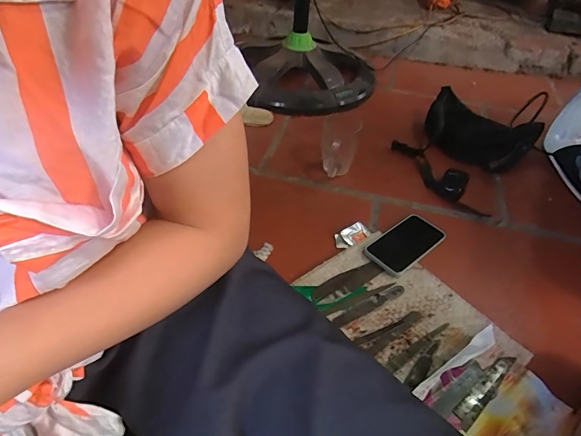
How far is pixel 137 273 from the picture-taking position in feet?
0.84

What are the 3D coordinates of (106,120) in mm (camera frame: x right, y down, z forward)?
(-87, -46, 184)

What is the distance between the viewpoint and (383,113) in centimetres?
103.3

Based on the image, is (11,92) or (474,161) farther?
(474,161)

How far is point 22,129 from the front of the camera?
0.571ft

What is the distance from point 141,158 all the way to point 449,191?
0.69 m

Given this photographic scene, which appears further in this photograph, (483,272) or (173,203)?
(483,272)

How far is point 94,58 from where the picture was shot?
0.564ft

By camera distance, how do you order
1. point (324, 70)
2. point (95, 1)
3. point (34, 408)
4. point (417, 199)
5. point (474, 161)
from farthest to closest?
point (324, 70)
point (474, 161)
point (417, 199)
point (34, 408)
point (95, 1)

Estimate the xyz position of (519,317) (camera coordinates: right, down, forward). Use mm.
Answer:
(378, 165, 643)

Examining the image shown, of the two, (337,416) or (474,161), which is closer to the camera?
(337,416)

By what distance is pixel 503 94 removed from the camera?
109.6 cm

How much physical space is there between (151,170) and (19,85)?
8.2 centimetres

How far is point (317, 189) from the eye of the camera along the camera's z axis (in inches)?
31.22

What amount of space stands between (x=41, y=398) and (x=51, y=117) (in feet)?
0.60

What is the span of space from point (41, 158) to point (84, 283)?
0.09 m

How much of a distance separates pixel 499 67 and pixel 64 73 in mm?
1383

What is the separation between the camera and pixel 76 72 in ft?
0.58

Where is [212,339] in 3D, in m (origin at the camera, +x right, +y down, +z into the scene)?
(-0.062, 0.097, 0.309)

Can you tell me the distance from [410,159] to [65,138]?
802mm

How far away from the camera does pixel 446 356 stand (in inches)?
21.62

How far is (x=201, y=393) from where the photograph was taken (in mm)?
286

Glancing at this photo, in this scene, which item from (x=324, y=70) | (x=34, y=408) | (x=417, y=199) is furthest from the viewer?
(x=324, y=70)
